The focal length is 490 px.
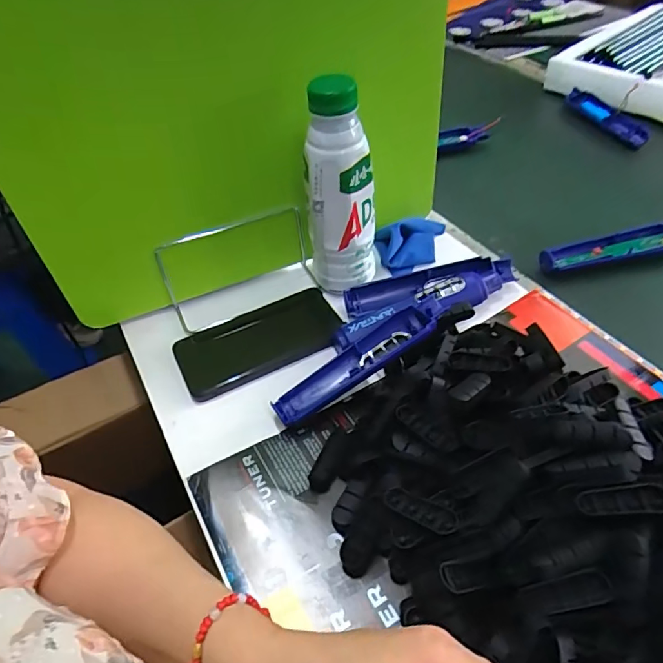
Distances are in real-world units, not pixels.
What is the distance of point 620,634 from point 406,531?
0.122m

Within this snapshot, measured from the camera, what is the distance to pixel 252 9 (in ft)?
0.872

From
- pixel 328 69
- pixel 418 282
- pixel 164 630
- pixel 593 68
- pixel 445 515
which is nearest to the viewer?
pixel 164 630

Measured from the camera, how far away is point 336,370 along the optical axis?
422mm

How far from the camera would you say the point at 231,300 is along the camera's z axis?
0.502 metres

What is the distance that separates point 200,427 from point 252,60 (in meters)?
0.281

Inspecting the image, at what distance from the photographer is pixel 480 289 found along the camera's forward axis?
1.558ft

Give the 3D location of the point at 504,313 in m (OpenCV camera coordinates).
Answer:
(0.169, -0.017, 0.478)

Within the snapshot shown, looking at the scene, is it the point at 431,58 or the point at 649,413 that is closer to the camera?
the point at 649,413

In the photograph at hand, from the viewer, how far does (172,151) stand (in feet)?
1.328

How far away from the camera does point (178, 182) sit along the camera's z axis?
1.481ft

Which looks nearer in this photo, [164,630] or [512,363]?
[164,630]

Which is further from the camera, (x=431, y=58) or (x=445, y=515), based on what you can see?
(x=431, y=58)

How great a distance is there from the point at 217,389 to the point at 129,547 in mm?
161

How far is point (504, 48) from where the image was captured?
3.426 feet

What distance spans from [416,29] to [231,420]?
1.239ft

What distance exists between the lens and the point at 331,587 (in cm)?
31.5

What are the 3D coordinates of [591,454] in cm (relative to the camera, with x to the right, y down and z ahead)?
(15.9, 7.5, 29.8)

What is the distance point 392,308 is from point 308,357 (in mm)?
91

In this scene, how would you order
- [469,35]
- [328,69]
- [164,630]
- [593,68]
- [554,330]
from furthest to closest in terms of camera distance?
1. [469,35]
2. [593,68]
3. [554,330]
4. [328,69]
5. [164,630]

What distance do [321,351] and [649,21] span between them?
977 millimetres

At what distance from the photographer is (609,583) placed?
0.257 meters

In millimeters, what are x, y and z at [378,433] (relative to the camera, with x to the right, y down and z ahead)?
(34, 73, 347)
